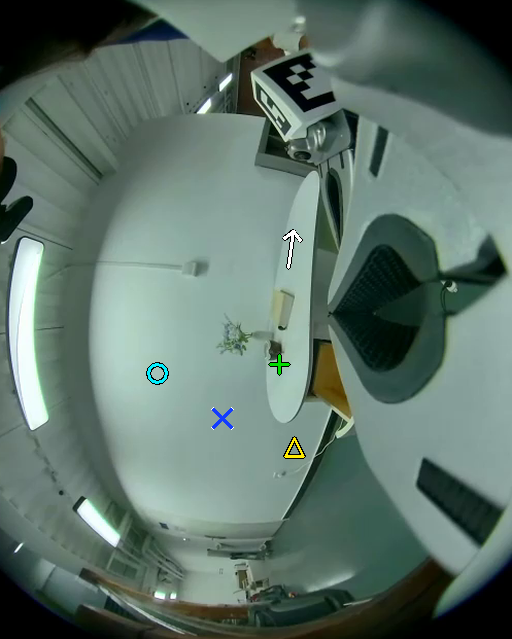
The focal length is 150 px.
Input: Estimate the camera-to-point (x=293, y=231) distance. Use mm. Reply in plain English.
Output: Approximately 765 millimetres.
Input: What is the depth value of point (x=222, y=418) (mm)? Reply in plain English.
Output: 1055 millimetres or so.
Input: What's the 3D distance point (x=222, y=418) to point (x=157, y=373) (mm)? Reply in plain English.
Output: Estimated: 590 millimetres.
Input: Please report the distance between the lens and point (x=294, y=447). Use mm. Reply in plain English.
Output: Roughly 1144 millimetres from the viewpoint.
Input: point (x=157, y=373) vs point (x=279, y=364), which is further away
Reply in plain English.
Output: It would be point (x=157, y=373).
